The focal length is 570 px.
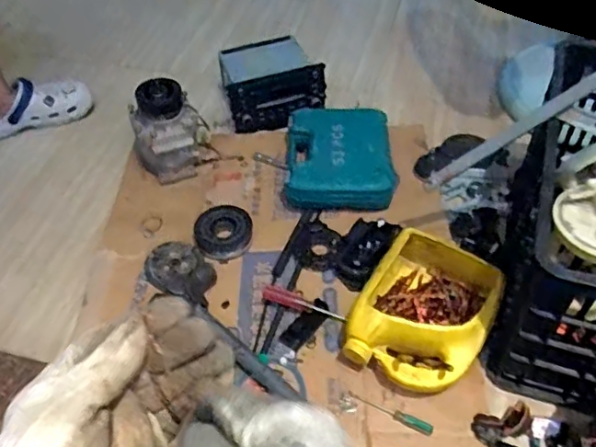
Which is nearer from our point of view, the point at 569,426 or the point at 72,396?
the point at 72,396

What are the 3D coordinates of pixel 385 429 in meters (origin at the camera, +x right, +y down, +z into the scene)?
(0.120, 0.284, 0.796)

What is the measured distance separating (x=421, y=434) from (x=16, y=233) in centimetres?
84.3

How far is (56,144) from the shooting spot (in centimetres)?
129.9

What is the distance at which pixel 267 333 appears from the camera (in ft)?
3.005

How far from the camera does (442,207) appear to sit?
1.100 metres

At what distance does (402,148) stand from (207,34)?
2.331 feet

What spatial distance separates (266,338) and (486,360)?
13.13 inches

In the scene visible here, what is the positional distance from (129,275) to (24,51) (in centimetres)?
87.8

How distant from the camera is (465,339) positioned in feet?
2.640

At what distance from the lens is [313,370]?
86.5 centimetres

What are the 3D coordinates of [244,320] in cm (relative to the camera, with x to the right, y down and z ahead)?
(-8.8, 15.8, 93.2)

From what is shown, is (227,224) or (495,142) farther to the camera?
(227,224)

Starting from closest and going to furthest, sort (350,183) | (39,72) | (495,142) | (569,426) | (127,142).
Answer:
(569,426) → (495,142) → (350,183) → (127,142) → (39,72)

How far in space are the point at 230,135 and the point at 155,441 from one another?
991 mm

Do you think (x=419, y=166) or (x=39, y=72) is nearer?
(x=419, y=166)

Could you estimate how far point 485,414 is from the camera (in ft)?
2.673

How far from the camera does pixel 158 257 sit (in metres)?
1.004

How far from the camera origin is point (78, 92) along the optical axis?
135.6 centimetres

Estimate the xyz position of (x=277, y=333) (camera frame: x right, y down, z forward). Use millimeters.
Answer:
(-33, 175, 912)

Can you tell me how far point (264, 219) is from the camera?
3.496ft

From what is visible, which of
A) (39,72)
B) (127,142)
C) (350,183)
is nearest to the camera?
(350,183)

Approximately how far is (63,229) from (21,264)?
0.103m
